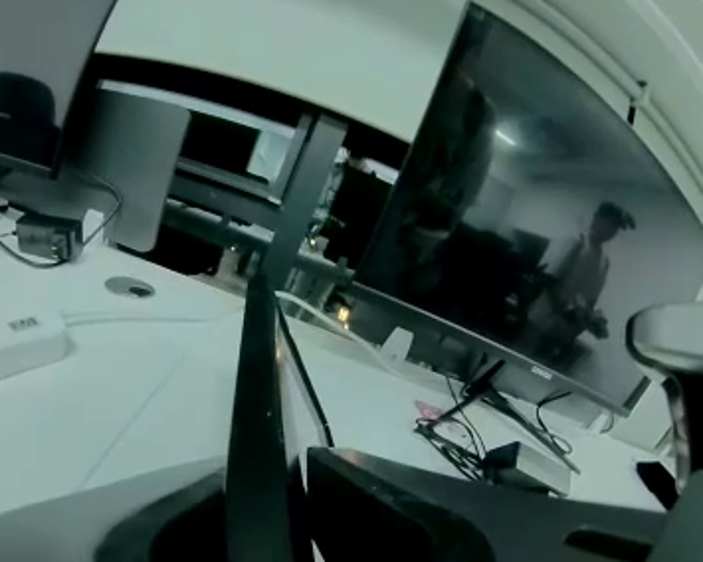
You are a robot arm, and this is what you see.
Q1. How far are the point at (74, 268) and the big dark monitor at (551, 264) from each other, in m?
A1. 0.595 m

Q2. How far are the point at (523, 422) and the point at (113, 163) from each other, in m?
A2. 0.766 m

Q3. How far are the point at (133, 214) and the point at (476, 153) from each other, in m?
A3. 0.462 m

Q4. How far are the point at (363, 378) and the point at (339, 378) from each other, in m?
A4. 0.042 m

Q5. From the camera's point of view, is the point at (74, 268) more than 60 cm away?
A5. no

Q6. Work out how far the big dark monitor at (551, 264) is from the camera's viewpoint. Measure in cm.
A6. 34.7 cm

